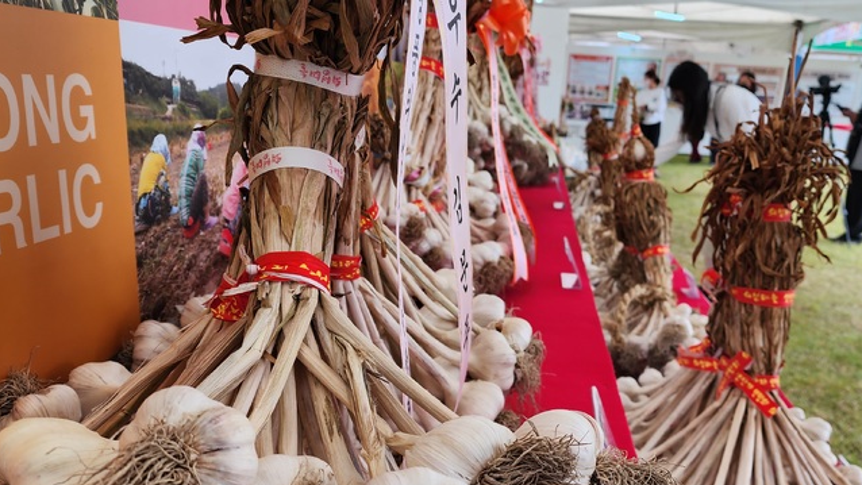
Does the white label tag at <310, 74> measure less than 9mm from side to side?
no
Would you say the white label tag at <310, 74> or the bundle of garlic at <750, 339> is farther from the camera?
The farther one is the bundle of garlic.
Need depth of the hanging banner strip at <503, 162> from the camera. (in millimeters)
Roughly 1713mm.
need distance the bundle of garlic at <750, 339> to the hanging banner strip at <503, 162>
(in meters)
It's about 0.459m.
